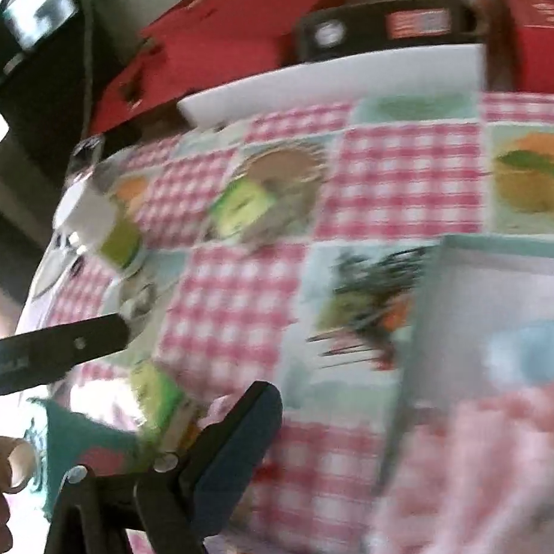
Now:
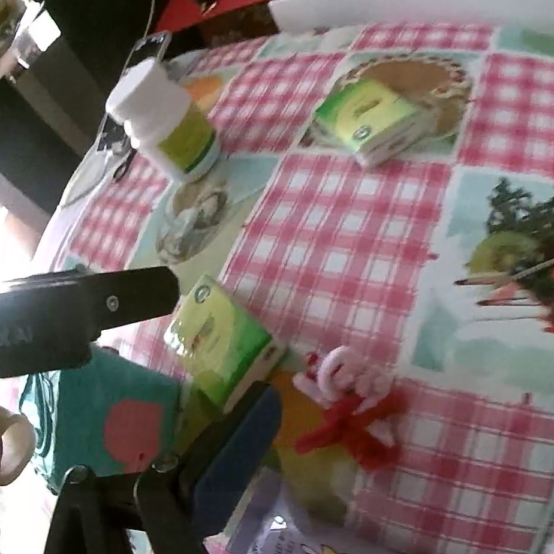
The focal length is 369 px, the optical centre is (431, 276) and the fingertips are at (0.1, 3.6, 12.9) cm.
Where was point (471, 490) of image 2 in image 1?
[329, 498]
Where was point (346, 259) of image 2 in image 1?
[236, 330]
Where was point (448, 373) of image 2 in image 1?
[305, 409]
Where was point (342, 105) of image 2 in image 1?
[226, 203]
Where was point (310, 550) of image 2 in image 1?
[224, 548]
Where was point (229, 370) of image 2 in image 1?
[161, 421]
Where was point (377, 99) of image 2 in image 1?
[249, 196]
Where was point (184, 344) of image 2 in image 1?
[131, 405]
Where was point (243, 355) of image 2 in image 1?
[169, 409]
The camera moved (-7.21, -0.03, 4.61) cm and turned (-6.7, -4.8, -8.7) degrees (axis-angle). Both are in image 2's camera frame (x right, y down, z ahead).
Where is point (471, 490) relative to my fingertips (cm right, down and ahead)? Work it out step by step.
Same point in image 1: (329, 498)
Lens distortion: too large to triangulate
Depth ≈ 13.6 cm
Right of the camera ≈ 1.7 cm
Down from the camera ≈ 9.0 cm
Offset = (right, down, depth) - fingertips = (1.7, 9.0, 13.6) - (0.1, 3.6, 12.9) = (1.6, 5.4, 0.7) cm
Would the fingertips close on that exact spot? no
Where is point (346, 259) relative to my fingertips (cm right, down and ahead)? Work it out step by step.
Same point in image 1: (236, 330)
Lens distortion: too large to triangulate
Depth ≈ 19.1 cm
Right of the camera = (x - centre x) * depth / focal length = (346 - 431) * 19.1 / 369 = -4.4 cm
Down from the camera = (y - centre y) * depth / focal length = (259 - 276) * 19.1 / 369 = -0.9 cm
Offset = (right, down, depth) - fingertips = (-4.4, -0.9, 19.1) - (0.1, 3.6, 12.9) = (-4.5, -4.5, 6.2) cm
Would the fingertips close on that exact spot? no
